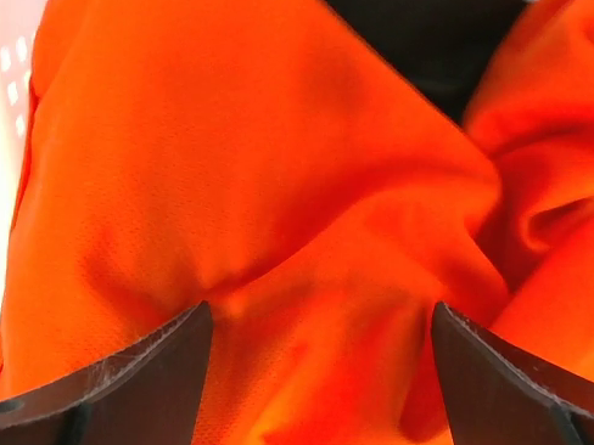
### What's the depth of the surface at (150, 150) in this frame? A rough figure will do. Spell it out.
Six inches.

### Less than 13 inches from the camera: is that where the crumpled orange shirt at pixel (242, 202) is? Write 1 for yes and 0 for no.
1

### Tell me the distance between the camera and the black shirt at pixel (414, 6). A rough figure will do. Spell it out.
Eight inches.

